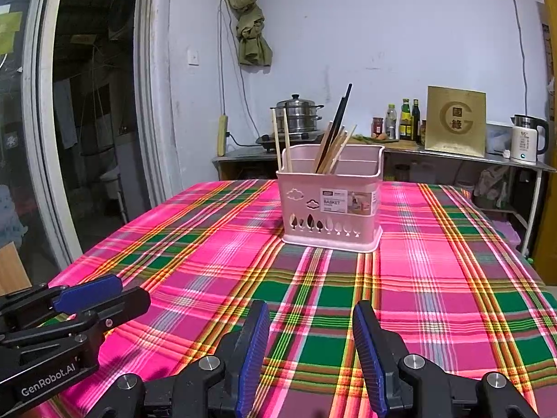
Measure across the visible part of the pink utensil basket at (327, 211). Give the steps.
Real span: about 14.0 cm
Edges: (280, 197), (379, 198)
Span in the image = sqrt((379 - 280)^2 + (198 - 197)^2) = 99 px
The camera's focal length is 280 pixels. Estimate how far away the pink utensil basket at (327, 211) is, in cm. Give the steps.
Distance = focal length * real span / span in the image = 280 * 14.0 / 99 = 39.6 cm
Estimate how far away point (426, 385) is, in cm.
6.5
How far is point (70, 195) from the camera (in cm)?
221.5
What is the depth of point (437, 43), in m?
1.241
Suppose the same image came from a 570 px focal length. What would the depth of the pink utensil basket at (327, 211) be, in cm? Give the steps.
Distance = focal length * real span / span in the image = 570 * 14.0 / 99 = 80.6 cm
